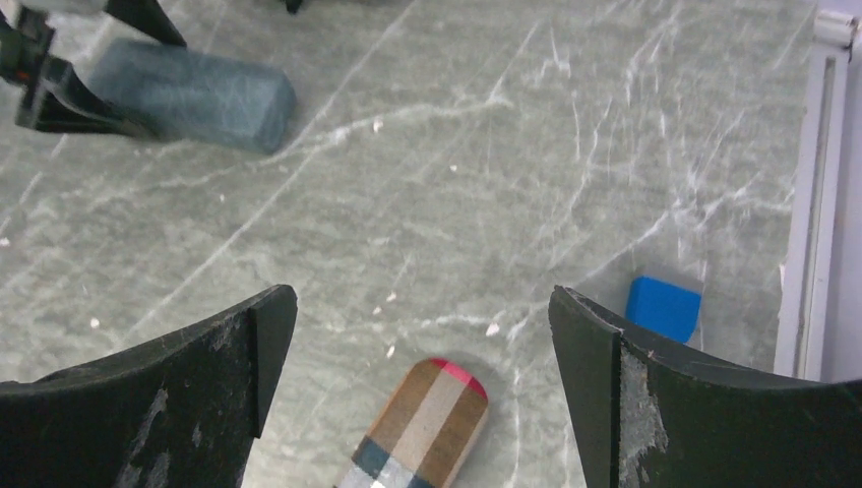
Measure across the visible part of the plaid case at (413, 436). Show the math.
Real size ≈ 5.7 cm
Edges: (379, 416), (460, 465)
Size in pixels = √((460 − 379)² + (465 − 416)²) = 95 px
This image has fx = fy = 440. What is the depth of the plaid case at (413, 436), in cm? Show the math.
Distance = focal length × real size ÷ size in pixels = 440 × 5.7 ÷ 95 = 26.4 cm
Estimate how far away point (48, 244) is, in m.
0.353
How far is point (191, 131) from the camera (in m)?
0.358
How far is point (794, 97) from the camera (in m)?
0.376
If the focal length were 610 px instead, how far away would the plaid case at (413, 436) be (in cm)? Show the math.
Distance = focal length × real size ÷ size in pixels = 610 × 5.7 ÷ 95 = 36.6 cm
